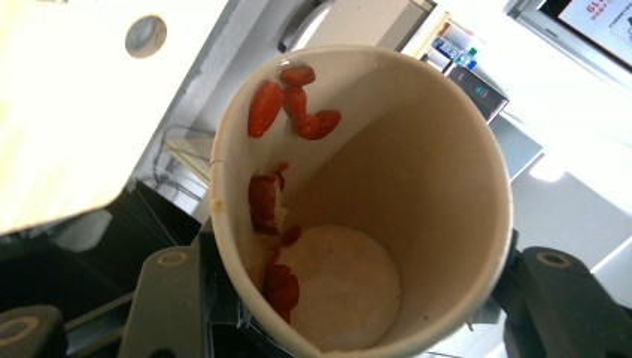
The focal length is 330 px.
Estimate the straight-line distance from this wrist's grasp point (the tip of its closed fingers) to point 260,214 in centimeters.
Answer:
3.1

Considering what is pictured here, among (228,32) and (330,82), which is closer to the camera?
(330,82)

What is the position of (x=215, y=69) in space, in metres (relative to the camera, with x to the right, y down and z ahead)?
(-0.468, -0.513, 1.514)

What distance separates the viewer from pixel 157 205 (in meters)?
1.370

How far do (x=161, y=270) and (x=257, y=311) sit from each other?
2.1 cm

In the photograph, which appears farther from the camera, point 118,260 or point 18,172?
point 118,260

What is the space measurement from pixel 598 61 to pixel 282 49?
4.852ft

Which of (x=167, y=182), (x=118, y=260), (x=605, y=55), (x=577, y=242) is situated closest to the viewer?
(x=605, y=55)

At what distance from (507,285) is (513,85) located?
161.8 centimetres

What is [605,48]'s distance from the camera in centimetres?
108.4

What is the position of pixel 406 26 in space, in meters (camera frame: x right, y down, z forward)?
(0.355, -0.597, 1.260)

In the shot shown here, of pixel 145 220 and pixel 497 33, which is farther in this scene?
pixel 145 220

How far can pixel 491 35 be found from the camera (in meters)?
1.195

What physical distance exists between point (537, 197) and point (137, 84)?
2.200 m

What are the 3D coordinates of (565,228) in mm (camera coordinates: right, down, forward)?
(1509, 302, 1936)

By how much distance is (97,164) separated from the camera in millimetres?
385

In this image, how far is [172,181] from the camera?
1734 millimetres

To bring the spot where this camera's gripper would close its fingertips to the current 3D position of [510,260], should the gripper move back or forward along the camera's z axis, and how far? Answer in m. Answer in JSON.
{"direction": "back", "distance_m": 0.040}

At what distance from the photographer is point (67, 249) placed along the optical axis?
1.283 m

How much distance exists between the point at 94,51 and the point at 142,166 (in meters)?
1.414

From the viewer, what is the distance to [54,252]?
123.8 cm

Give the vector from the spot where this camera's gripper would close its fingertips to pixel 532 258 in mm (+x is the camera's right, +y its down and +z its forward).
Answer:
(37, 10, -45)

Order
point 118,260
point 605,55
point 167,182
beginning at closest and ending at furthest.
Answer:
point 605,55 < point 118,260 < point 167,182

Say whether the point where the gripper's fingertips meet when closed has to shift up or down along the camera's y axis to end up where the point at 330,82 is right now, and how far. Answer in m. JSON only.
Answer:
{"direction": "up", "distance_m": 0.038}

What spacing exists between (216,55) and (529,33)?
1.245 meters

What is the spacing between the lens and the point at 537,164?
187.2 centimetres

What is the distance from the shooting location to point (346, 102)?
11.5 centimetres
